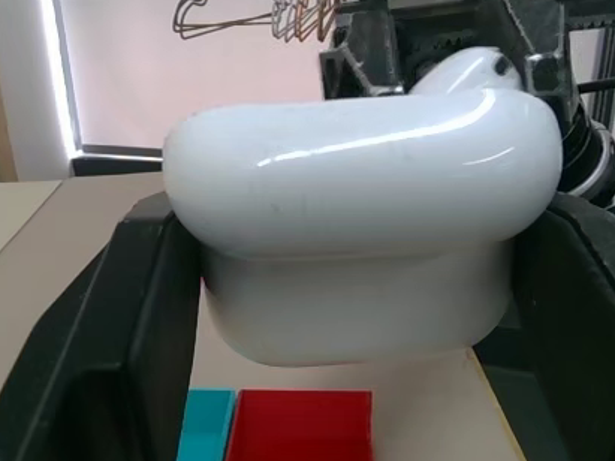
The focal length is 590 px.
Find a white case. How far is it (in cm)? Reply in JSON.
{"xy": [362, 216], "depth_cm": 7.4}
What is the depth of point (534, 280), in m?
0.086
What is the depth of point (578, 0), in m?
0.141
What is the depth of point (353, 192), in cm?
7.2
